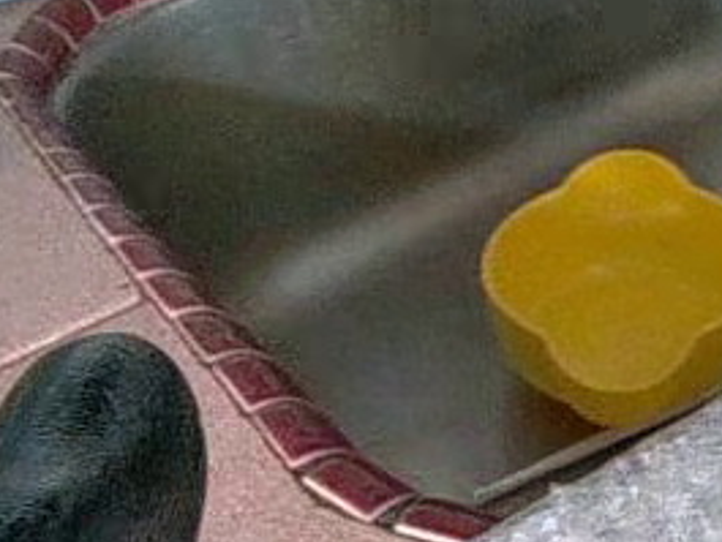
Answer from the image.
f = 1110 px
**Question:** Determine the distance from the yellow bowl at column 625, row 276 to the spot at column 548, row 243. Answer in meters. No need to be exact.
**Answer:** approx. 0.03m

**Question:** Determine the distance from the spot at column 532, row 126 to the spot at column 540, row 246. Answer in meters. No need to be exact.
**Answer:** approx. 0.12m

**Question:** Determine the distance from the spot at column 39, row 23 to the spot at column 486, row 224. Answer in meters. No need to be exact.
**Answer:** approx. 0.19m

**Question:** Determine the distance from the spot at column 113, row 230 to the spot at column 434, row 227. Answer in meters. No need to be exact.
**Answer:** approx. 0.22m

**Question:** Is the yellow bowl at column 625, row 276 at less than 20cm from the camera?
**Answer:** no

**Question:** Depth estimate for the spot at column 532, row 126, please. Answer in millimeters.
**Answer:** approx. 503mm

